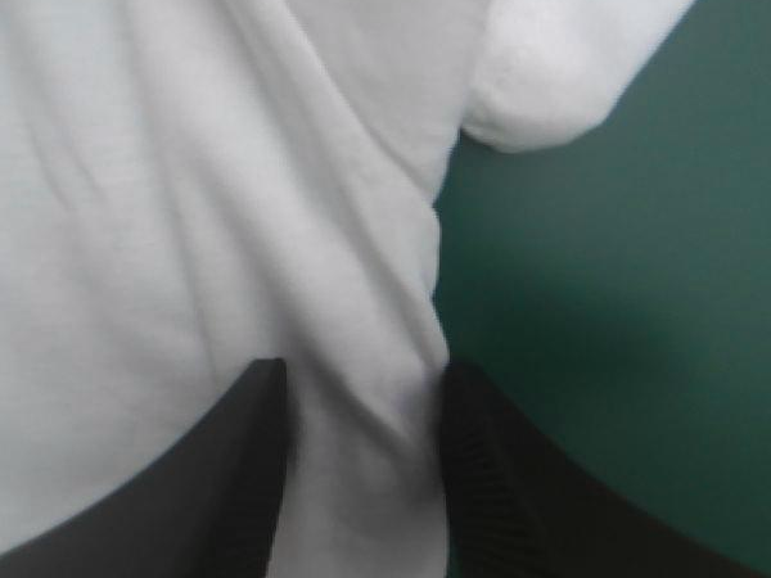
Alignment to the sleeve @ (x=575, y=28), two components please: lateral and vertical. Report lengths in centimetres. Just the number. Count right and down as positive.
[3.5, -6.9]

Quick one: depth of the T-shirt @ (x=198, y=148) in centimetres? Just the number.
11.7

In image terms, is the T-shirt @ (x=198, y=148) left of the end effector? (yes/no)
Yes.

how far till the fingertips are even with the sleeve @ (x=575, y=28)
Report lengths in centimetres. Just the number.
0.9

In its own camera frame, must the tool tip rise or drop to point straight at the T-shirt @ (x=198, y=148)?
up

